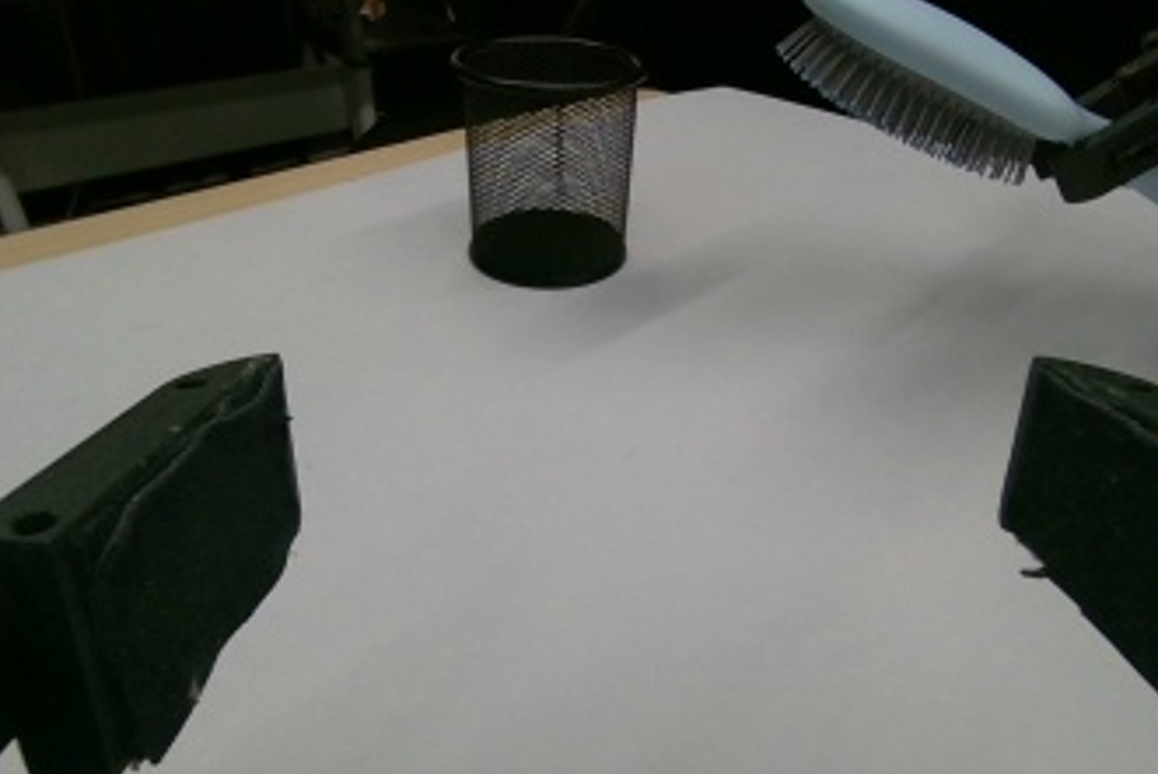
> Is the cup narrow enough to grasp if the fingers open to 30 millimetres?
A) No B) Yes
A
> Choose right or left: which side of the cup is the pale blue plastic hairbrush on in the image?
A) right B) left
A
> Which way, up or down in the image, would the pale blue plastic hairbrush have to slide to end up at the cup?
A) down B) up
A
